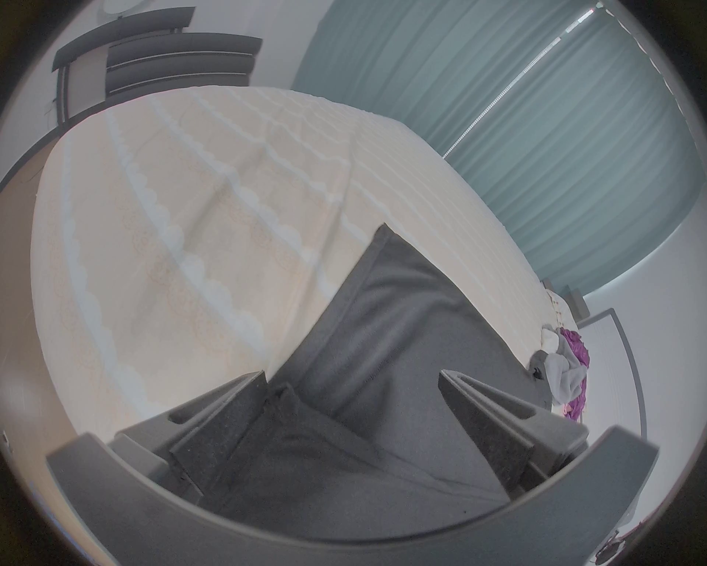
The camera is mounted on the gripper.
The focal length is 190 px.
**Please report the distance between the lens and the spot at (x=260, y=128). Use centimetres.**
21.6

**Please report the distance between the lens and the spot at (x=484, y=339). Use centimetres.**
23.5

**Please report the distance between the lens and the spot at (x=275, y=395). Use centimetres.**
9.6

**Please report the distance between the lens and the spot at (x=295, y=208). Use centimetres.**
17.4

